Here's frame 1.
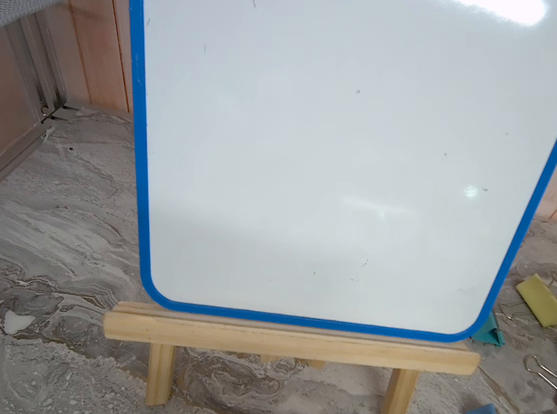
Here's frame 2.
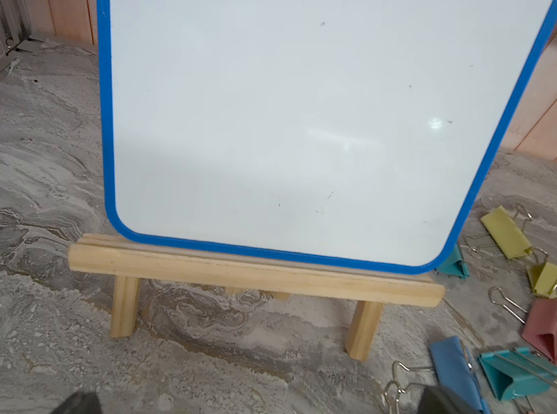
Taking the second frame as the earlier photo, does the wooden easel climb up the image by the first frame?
no
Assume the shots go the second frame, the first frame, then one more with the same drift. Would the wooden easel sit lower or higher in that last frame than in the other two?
lower
